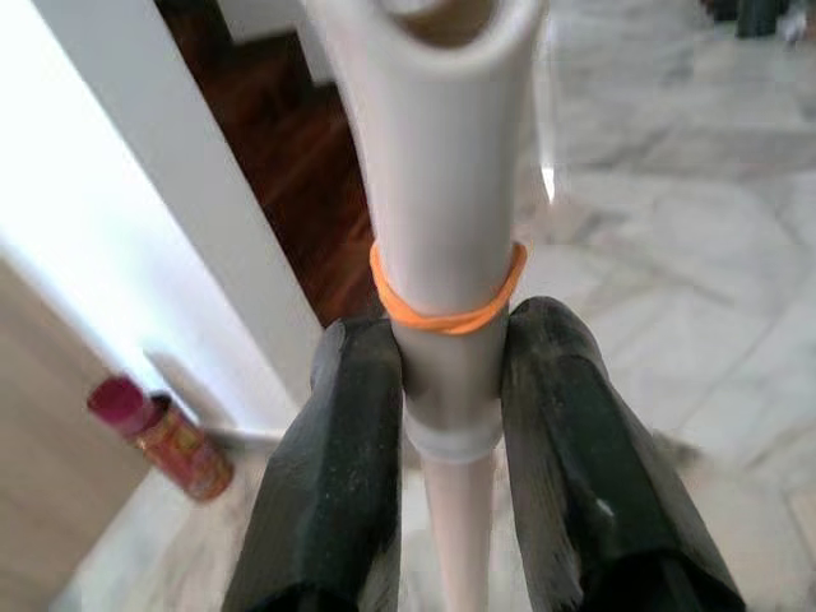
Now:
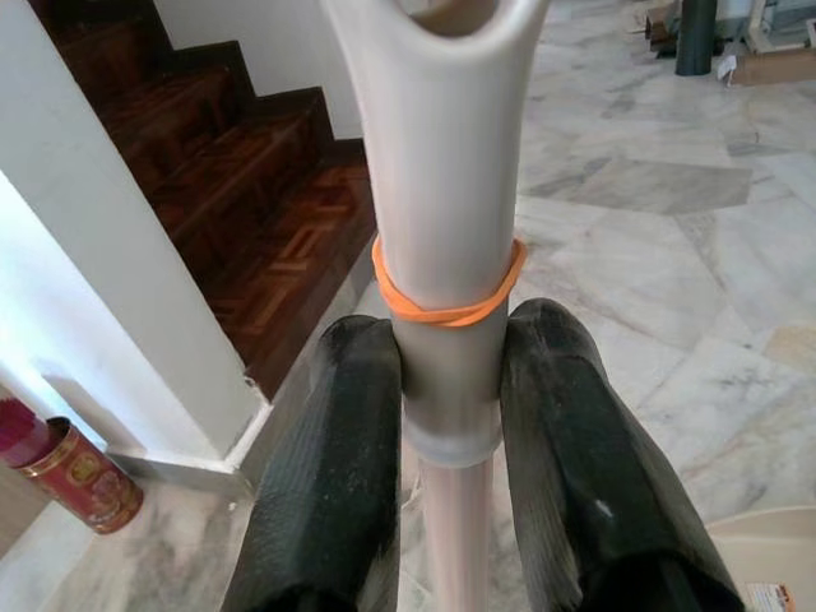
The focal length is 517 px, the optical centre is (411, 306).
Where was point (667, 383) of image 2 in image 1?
[754, 350]
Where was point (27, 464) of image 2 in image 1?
[136, 436]
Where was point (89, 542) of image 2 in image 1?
[189, 510]
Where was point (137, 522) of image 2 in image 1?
[230, 491]
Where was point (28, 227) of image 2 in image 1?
[145, 207]
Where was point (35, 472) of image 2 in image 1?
[143, 443]
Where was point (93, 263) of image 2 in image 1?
[200, 241]
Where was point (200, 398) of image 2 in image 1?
[293, 372]
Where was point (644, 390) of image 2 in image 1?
[730, 359]
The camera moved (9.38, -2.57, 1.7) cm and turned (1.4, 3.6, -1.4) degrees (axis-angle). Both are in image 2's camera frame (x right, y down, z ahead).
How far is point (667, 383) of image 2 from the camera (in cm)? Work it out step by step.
Same point in image 1: (754, 350)
Lens distortion: small
Without the rotation = (754, 350) rotated by (-1.4, -3.6, 1.4) degrees = (709, 369)
Parallax in x = 709 - 667 = 42 px
Pixels from centre = 709 - 411 = 298 px
Depth = (focal length * move right - pixels from centre * move ahead) / parallax = (517 * 9.38 - 298 * 1.7) / 42 = (4849.46 - 506.6) / 42 = 4342.86 / 42 = 103.4 cm
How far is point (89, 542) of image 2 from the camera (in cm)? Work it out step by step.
Same point in image 1: (189, 510)
Lens distortion: small
Without the rotation = (189, 510) rotated by (-1.4, -3.6, 1.4) degrees = (142, 525)
Parallax in x = 142 - 89 = 53 px
Pixels from centre = 142 - 411 = -269 px
Depth = (focal length * move right - pixels from centre * move ahead) / parallax = (517 * 9.38 - (-269) * 1.7) / 53 = (4849.46 - (-457.3)) / 53 = 5306.76 / 53 = 100.1 cm
